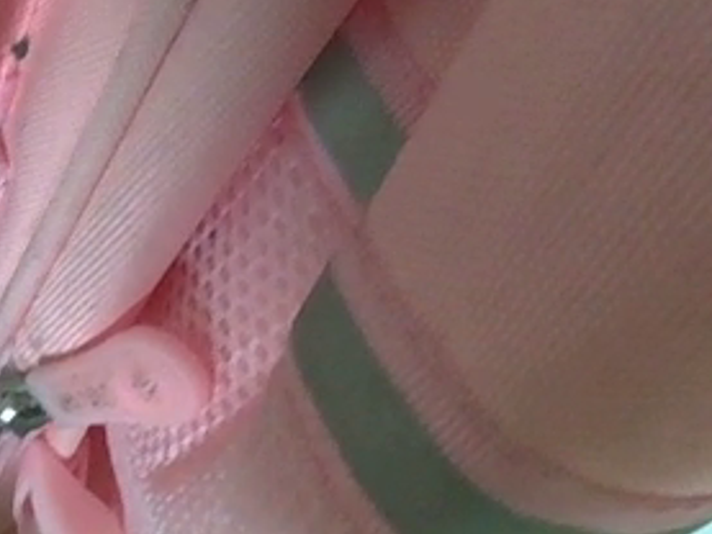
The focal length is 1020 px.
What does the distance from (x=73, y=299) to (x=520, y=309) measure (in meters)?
0.071

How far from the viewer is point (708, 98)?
6.2cm

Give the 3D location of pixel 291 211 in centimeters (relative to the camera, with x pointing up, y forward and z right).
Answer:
(0.6, 10.6, -0.7)

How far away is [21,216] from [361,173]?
50mm

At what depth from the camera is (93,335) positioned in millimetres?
128

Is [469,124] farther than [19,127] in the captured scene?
No

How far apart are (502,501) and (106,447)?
7.6cm

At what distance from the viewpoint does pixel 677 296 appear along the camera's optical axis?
67 millimetres

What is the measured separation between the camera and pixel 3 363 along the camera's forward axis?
0.462 ft

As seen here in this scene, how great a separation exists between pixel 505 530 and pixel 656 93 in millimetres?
36

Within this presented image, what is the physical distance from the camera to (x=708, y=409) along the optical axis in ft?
0.231

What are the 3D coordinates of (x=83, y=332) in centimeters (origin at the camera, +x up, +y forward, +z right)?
(-0.8, 12.9, -3.5)

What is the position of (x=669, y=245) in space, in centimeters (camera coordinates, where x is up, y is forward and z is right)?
(0.1, 6.6, 2.0)

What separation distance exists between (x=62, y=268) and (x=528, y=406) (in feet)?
0.233

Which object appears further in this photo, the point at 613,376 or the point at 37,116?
the point at 37,116

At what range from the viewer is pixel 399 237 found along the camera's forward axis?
0.270 feet

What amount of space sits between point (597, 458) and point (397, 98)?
38 millimetres

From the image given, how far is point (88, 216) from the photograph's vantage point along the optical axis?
0.392 ft

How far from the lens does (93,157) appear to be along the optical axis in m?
0.114

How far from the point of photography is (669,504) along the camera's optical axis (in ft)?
0.252
